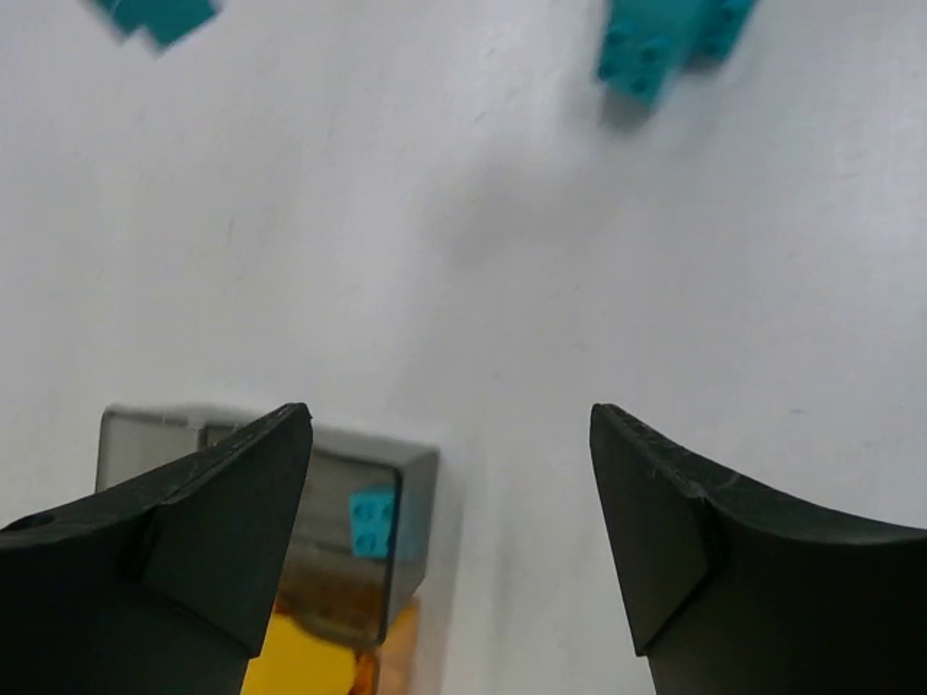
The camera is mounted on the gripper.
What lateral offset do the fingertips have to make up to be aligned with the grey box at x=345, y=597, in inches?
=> 2.2 in left
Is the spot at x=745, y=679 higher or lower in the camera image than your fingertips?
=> lower
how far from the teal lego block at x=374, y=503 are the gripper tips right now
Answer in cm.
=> 15.4 cm
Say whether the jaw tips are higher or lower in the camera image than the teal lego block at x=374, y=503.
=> higher
